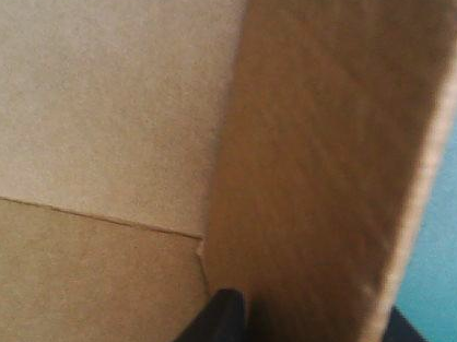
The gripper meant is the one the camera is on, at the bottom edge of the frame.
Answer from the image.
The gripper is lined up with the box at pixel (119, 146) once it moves 60 mm left and 22 mm up.
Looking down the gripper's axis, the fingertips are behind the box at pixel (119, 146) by 70 mm.
